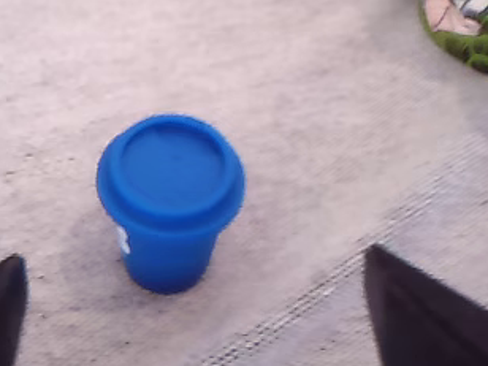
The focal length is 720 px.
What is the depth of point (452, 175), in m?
0.22
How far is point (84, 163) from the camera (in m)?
0.22
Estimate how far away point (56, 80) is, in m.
0.24
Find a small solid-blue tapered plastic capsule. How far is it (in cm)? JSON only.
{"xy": [171, 202], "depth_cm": 16.5}
